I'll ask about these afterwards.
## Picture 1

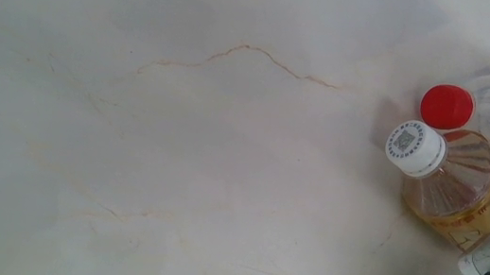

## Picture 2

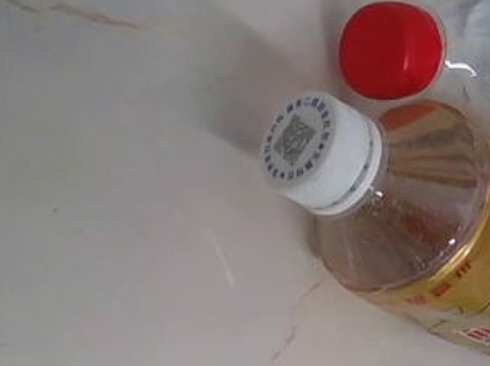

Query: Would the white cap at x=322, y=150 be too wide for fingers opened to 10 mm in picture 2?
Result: yes
